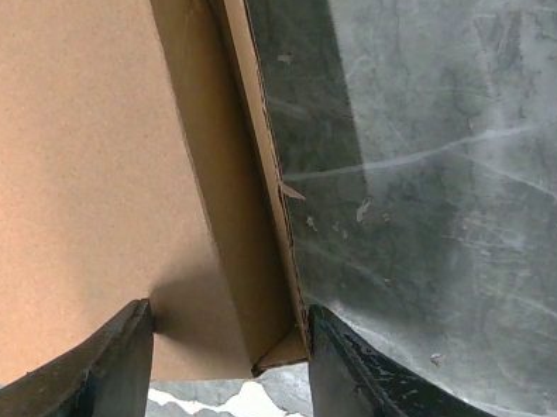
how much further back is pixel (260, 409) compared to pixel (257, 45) 2.5 cm.
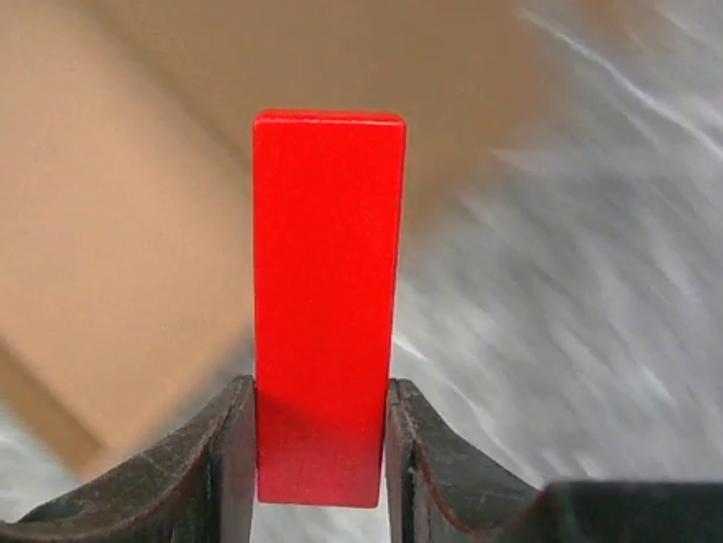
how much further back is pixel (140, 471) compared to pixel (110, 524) 2.2 cm.
